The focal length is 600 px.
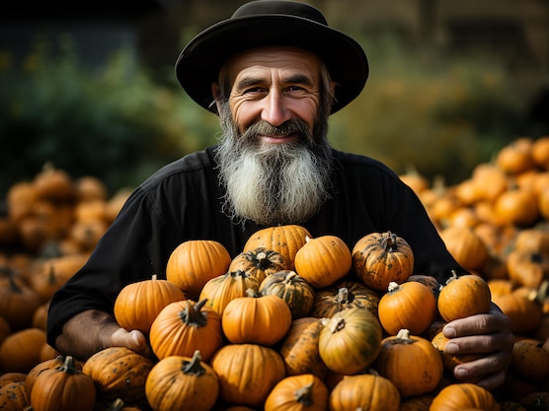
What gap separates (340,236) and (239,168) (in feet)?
2.23

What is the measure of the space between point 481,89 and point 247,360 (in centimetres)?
1184

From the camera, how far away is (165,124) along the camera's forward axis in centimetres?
1022

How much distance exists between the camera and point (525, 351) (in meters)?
2.78

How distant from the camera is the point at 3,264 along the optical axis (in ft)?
18.1

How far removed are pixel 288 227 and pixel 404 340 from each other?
2.68ft

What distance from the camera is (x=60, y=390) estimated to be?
2082 millimetres

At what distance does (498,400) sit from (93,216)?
5490mm

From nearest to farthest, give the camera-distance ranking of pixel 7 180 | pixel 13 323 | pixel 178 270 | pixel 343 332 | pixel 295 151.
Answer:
pixel 343 332
pixel 178 270
pixel 295 151
pixel 13 323
pixel 7 180

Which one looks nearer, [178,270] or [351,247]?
[178,270]

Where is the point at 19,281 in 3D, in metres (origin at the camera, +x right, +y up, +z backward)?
(-2.12, -0.63, -5.01)

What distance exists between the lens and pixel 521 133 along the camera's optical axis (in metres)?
12.4

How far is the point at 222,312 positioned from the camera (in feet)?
7.65

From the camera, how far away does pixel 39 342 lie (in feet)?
12.8

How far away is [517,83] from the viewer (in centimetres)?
1321

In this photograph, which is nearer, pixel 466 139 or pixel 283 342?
pixel 283 342

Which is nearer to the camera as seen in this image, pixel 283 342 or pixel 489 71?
pixel 283 342

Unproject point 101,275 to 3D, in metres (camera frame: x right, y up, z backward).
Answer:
(-0.88, -0.35, -3.04)

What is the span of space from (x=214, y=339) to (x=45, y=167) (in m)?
5.86

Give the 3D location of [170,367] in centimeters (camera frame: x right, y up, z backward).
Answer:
(-36, -56, -209)

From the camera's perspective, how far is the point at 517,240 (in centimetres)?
538

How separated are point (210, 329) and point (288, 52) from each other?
5.55 ft

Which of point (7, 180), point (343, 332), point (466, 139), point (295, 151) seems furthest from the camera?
point (466, 139)
